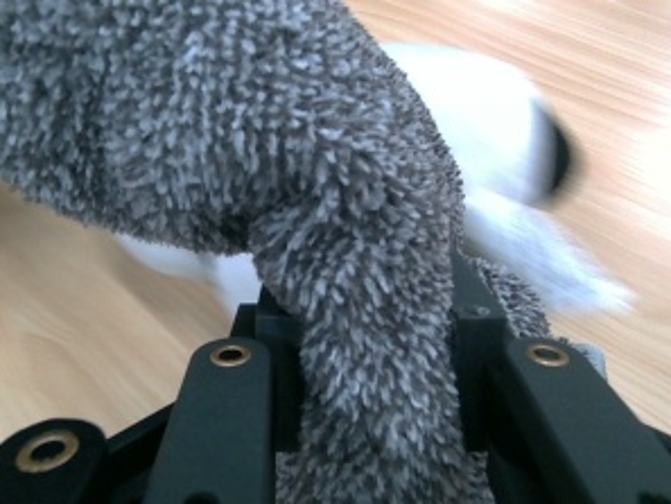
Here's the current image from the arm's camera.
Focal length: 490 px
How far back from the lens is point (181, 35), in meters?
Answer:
About 0.067 m.
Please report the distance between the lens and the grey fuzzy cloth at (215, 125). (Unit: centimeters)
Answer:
About 6.9 cm.
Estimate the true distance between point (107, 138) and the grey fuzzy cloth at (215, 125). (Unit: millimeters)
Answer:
About 17 mm.
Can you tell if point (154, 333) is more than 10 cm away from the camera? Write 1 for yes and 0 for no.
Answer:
1
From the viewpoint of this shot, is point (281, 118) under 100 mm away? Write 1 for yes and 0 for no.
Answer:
1
